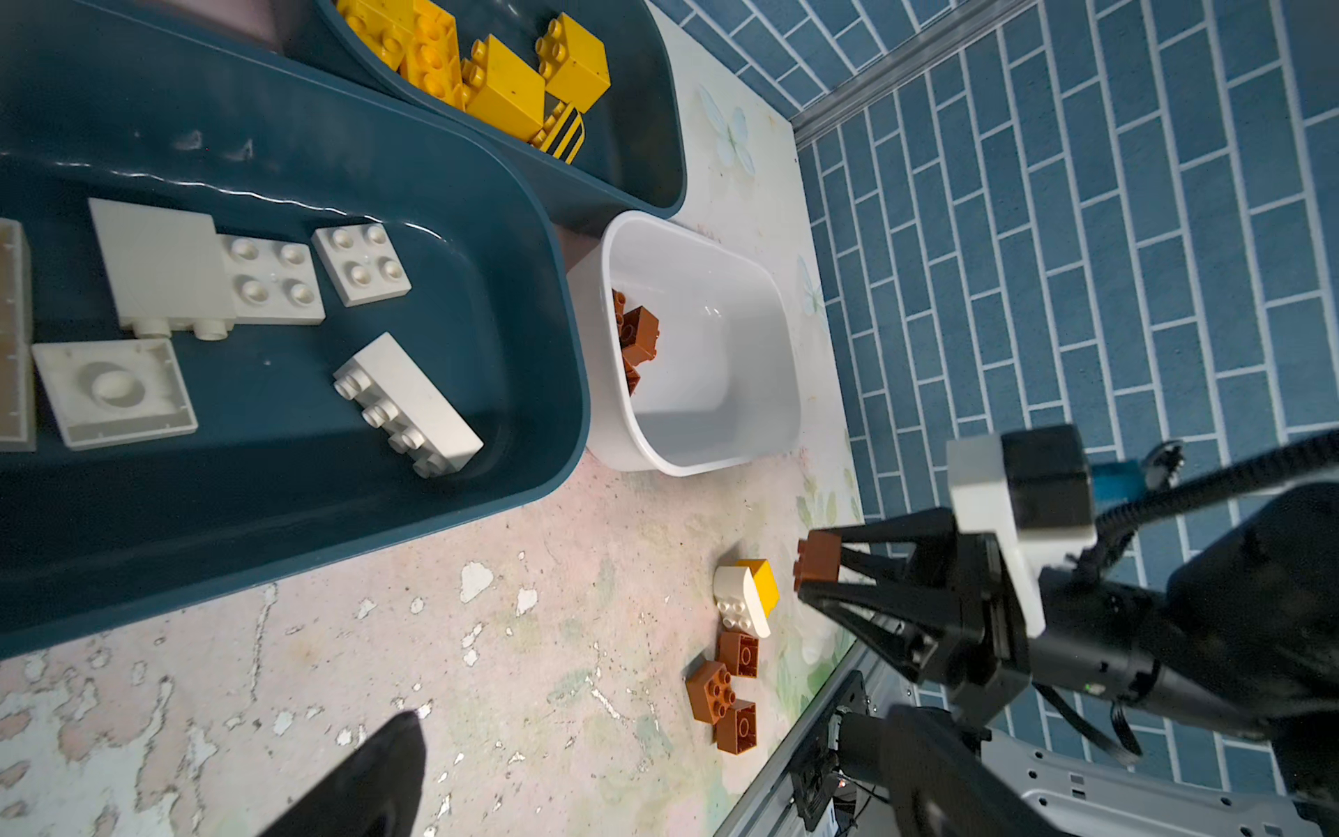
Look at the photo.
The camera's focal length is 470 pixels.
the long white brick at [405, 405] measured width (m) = 0.033
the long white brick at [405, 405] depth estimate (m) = 0.213
